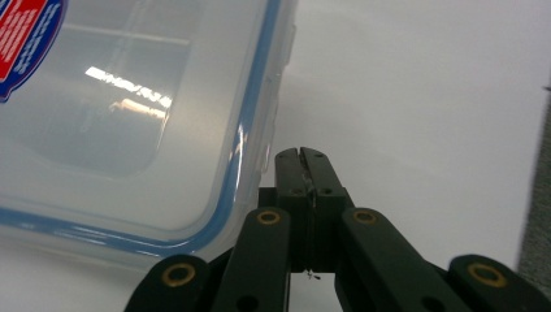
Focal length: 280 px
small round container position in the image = small round container not visible
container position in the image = (131, 117)
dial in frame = no
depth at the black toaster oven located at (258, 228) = not in the image
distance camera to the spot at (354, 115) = 0.191 m
